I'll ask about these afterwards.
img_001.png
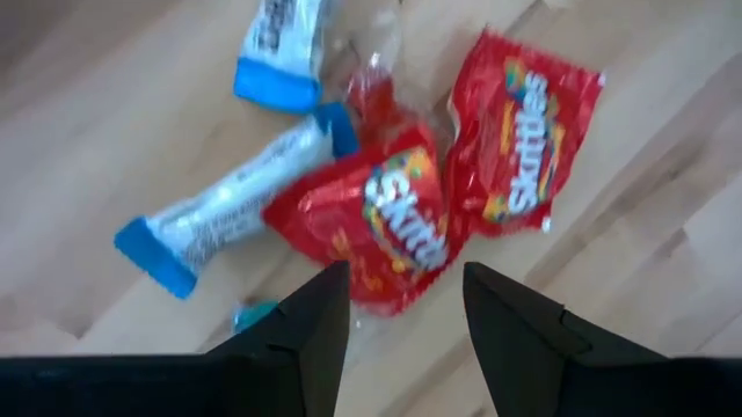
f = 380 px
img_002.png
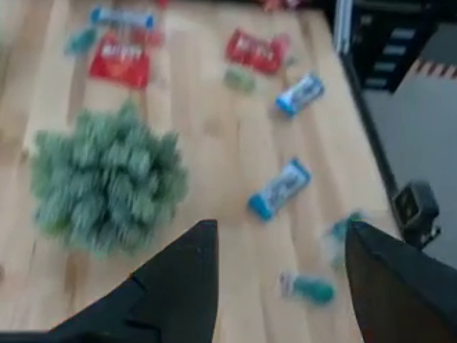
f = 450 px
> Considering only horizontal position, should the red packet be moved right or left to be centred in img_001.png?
Left
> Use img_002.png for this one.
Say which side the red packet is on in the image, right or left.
Left
